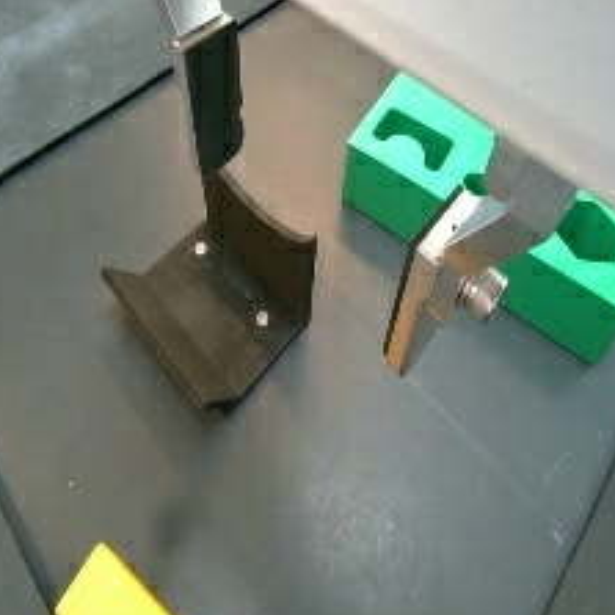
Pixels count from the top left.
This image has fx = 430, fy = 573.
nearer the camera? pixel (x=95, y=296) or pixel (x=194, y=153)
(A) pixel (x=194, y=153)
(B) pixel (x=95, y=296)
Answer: (A) pixel (x=194, y=153)
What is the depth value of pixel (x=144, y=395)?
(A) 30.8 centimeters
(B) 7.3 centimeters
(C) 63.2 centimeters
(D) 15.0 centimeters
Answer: (A) 30.8 centimeters
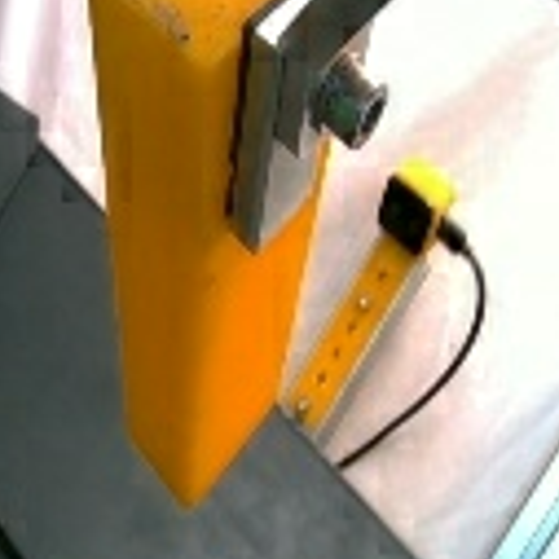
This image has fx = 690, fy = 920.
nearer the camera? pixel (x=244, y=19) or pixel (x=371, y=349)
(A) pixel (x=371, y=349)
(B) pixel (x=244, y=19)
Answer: (B) pixel (x=244, y=19)
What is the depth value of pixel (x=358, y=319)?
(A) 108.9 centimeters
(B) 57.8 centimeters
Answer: (B) 57.8 centimeters
